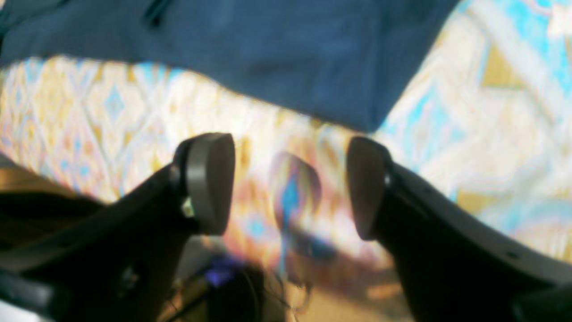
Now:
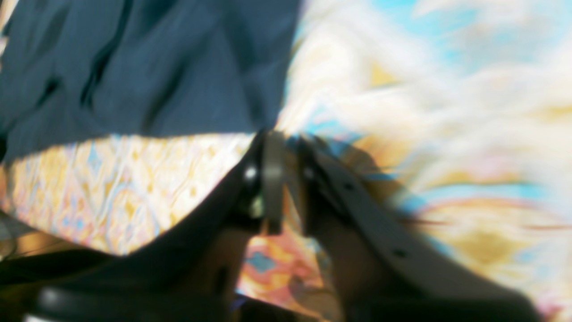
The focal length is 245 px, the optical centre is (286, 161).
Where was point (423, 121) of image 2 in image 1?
[544, 130]
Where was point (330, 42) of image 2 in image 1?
[459, 28]
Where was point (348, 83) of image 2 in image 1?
[469, 76]
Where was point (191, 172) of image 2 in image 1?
[246, 135]
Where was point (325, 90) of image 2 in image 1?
[440, 78]
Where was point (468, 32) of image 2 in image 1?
out of view
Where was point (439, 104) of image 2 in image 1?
[566, 117]
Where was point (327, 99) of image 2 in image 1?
[440, 88]
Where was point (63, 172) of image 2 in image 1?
[68, 109]
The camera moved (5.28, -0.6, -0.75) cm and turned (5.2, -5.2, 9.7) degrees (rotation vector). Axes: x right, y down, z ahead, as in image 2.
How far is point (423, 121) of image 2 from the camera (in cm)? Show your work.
In image 1: (544, 130)
Lens distortion: small
With the camera's turn undone = (544, 130) rotated by (-5.2, 5.2, -9.7) degrees = (583, 101)
Parallax in x = 583 - 423 = 160 px
Pixels from centre = 583 - 286 = 297 px
Depth = (focal length · move right - pixels from centre · move ahead) / parallax = (245 · 5.28 - 297 · (-0.75)) / 160 = (1293.6 - (-222.75)) / 160 = 1516.35 / 160 = 9.5 cm
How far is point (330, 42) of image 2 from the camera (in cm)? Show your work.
In image 1: (459, 28)
Lens distortion: small
With the camera's turn undone = (459, 28) rotated by (-5.2, 5.2, -9.7) degrees = (460, 19)
Parallax in x = 460 - 330 = 130 px
Pixels from centre = 460 - 286 = 174 px
Depth = (focal length · move right - pixels from centre · move ahead) / parallax = (245 · 5.28 - 174 · (-0.75)) / 130 = (1293.6 - (-130.5)) / 130 = 1424.1 / 130 = 11.0 cm
